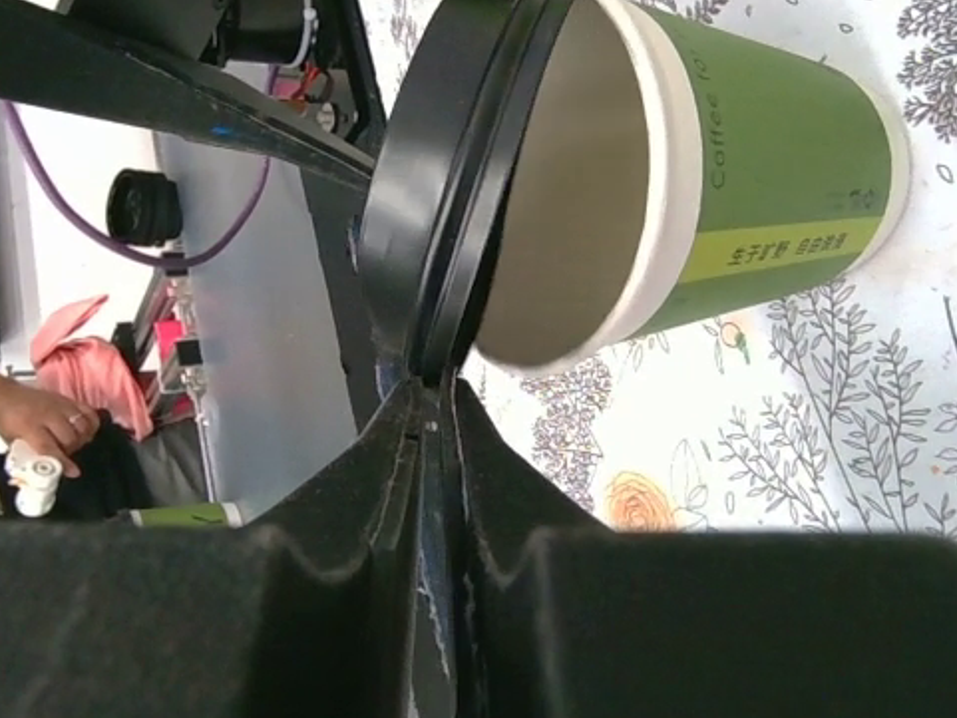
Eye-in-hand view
Prompt: Quick check: if the gripper pushes 4 cm straight ahead, do the fingertips go beyond the lidless green cup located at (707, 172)?
Response: Yes.

Prompt: In comparison with the lidless green cup, is the lid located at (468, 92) positioned left or right in the photo?
Response: Left.

